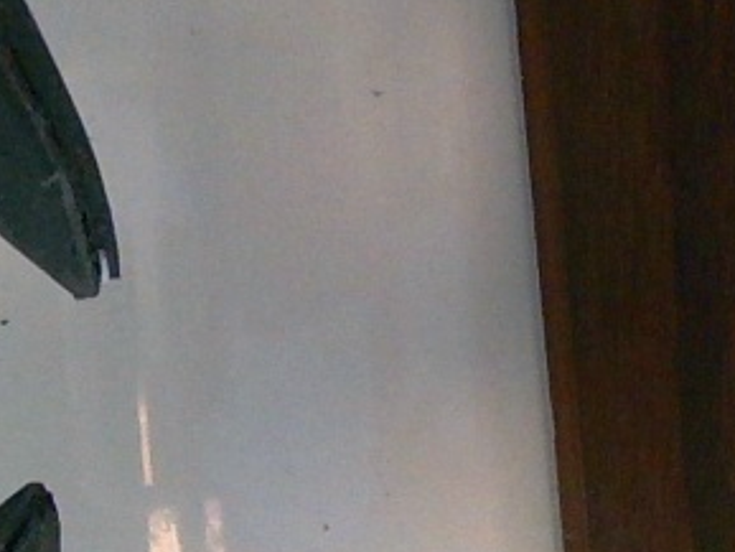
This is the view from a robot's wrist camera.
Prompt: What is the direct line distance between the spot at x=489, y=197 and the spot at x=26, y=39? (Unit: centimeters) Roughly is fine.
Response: Close to 18 cm.

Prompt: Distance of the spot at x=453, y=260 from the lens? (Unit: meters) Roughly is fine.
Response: Close to 0.24 m.

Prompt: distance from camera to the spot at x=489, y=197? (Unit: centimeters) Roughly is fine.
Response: Approximately 25 cm.

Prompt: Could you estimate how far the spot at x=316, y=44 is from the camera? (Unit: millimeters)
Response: Roughly 230 mm from the viewpoint.

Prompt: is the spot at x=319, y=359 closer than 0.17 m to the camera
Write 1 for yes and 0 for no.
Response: 0

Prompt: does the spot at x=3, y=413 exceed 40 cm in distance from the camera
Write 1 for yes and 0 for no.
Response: 0

